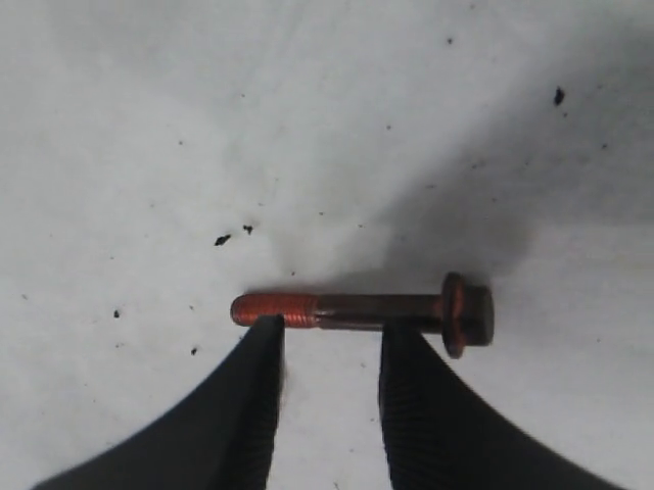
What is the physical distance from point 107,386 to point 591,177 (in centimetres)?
18.0

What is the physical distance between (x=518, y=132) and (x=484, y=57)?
0.71 inches

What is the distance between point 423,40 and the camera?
0.110 m

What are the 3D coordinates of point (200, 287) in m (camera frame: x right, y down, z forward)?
(-0.042, 0.020, 0.159)

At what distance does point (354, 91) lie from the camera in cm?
11.9

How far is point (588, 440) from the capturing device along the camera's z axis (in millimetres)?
136

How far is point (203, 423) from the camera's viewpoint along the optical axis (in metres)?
0.078

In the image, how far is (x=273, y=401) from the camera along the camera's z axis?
100mm

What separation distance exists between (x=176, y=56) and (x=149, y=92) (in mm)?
14

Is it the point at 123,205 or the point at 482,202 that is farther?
the point at 123,205

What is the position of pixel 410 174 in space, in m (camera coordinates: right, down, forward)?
(0.019, -0.012, 0.123)

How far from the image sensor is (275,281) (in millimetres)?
148

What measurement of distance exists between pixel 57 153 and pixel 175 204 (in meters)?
0.042

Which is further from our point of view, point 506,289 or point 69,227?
point 69,227

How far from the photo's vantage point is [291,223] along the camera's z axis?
13.9cm

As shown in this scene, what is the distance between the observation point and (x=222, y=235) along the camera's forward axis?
0.148m

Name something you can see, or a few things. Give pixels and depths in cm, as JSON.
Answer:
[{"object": "copper-coloured bolt", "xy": [358, 309], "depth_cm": 13.5}]

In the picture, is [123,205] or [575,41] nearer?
[575,41]
